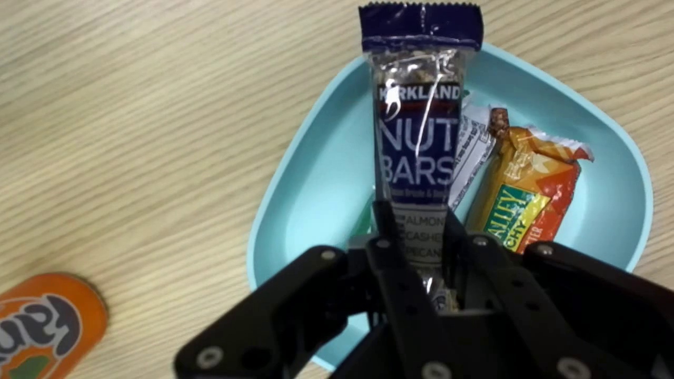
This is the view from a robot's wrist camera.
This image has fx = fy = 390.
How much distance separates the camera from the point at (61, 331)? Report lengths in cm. 20.1 cm from the camera.
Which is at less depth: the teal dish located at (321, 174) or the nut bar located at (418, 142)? The nut bar, it seems.
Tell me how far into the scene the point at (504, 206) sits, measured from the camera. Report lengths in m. It's about 0.199 m away.
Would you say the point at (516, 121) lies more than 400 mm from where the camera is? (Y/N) N
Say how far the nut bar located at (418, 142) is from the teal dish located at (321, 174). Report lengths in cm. The distance is about 9.1 cm.
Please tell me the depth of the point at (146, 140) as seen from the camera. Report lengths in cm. The depth is 21.7 cm.
